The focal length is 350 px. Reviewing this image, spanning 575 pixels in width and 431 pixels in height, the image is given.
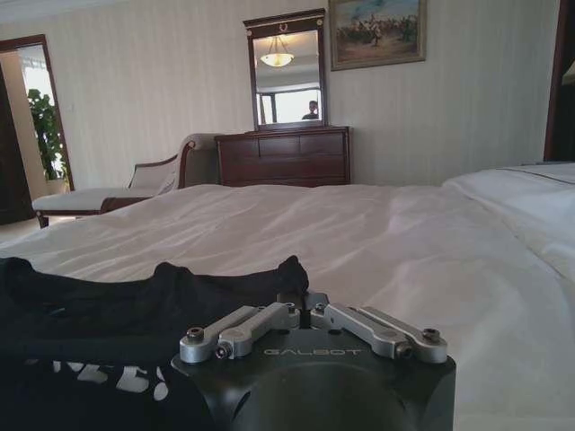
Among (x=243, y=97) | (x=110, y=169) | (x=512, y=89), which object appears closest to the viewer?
(x=512, y=89)

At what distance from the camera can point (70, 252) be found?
2.274ft

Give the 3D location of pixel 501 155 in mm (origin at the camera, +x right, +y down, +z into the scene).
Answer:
(1850, -538, 2955)

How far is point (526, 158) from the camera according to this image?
9.521 feet

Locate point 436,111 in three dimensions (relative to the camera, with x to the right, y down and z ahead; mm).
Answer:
(1315, -927, 3012)

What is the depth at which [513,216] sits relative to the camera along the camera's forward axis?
771mm

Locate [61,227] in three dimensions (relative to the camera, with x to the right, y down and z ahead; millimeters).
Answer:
(-542, 21, 851)

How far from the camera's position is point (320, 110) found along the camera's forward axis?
3218 millimetres

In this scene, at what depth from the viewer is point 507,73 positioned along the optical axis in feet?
9.233

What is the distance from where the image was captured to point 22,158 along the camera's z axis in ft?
14.449

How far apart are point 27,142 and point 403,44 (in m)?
4.594

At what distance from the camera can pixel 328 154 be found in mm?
2853

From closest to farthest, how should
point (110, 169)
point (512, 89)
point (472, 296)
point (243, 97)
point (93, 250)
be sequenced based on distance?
point (472, 296) → point (93, 250) → point (512, 89) → point (243, 97) → point (110, 169)

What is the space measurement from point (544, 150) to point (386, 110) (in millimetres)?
1286

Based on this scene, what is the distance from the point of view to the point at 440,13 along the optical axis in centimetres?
283.5

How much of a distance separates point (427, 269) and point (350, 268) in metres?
0.107

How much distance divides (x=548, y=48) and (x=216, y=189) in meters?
2.907

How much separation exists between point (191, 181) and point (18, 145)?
9.586ft

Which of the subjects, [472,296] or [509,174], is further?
[509,174]

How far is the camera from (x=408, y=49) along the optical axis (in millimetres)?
2950

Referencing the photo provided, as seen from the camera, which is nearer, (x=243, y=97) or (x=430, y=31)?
(x=430, y=31)

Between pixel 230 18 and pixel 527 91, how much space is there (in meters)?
2.647

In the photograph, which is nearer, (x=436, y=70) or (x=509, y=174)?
(x=509, y=174)
